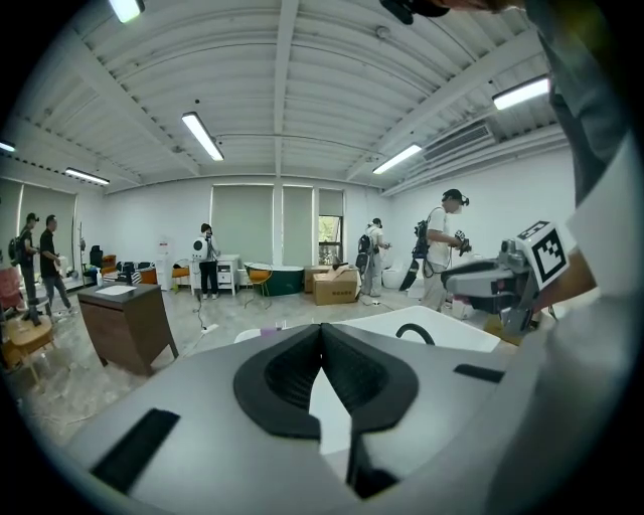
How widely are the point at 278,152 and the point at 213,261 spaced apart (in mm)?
2280

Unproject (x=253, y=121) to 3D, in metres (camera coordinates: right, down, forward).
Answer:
(-0.946, -1.847, 1.573)

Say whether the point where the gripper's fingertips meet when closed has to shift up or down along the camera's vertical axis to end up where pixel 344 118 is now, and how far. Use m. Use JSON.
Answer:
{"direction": "up", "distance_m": 1.905}

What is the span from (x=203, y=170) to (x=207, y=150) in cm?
131.4

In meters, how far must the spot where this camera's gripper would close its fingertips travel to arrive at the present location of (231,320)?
2.319

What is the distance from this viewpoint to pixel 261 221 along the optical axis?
3355 millimetres

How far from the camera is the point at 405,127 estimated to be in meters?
1.496

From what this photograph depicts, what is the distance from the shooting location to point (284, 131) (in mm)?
1877

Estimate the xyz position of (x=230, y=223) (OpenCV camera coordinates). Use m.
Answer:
(-2.090, -0.722, 3.148)

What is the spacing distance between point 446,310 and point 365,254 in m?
1.706

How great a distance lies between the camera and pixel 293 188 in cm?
349.4

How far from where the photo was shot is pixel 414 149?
174.1 centimetres

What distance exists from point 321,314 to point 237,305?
144.3 centimetres

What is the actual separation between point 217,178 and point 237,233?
1.410 meters

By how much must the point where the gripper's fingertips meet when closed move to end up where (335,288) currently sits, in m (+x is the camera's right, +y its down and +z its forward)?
(0.222, 0.506, 2.403)

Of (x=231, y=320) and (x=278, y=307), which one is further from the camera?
(x=278, y=307)

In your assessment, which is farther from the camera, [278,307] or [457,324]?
[278,307]

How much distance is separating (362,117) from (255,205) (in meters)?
2.788

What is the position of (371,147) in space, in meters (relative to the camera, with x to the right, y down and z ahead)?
(0.870, -1.886, 2.252)

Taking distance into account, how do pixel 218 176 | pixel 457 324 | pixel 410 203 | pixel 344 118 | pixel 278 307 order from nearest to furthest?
pixel 457 324
pixel 344 118
pixel 278 307
pixel 218 176
pixel 410 203

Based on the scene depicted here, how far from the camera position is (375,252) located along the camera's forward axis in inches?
102.74

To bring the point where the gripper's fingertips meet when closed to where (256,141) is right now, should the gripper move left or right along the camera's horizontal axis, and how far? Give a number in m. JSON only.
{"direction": "left", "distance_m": 1.096}

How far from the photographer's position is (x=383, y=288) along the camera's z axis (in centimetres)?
332.4

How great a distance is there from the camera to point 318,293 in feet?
8.192

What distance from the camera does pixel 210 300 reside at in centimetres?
240.1

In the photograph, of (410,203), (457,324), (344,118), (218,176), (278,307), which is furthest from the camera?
(410,203)

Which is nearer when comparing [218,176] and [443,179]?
[443,179]
